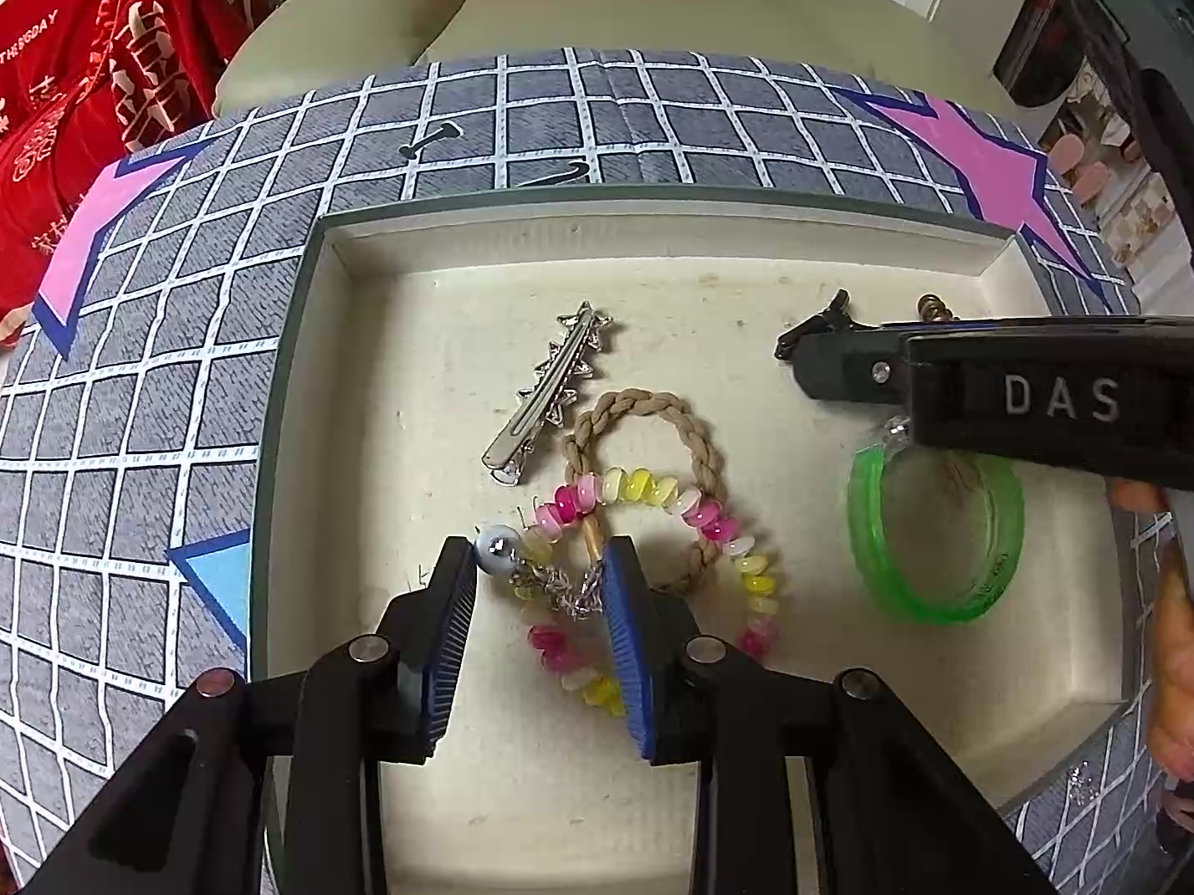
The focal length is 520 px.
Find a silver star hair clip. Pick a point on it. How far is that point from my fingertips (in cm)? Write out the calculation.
Where the fingertips would meet: at (538, 554), depth: about 13.1 cm
Silver star hair clip: at (547, 392), depth: about 14.7 cm
Forward = object depth - fingertip depth = 14.7 - 13.1 = 1.6 cm
Right of the fingertips: about 0.2 cm
Down from the fingertips: about -4.3 cm
Straight-line distance = sqrt(forward^2 + right^2 + down^2) = sqrt(1.6^2 + 0.2^2 + (-4.3)^2) = 4.6 cm
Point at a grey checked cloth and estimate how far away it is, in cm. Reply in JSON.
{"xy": [141, 518], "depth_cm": 14.6}
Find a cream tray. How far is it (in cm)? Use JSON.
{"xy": [334, 434], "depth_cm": 14.9}
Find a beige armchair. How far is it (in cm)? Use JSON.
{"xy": [618, 16], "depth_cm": 44.1}
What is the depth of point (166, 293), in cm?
18.6
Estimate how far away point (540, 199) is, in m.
0.151
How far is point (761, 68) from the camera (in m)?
0.236
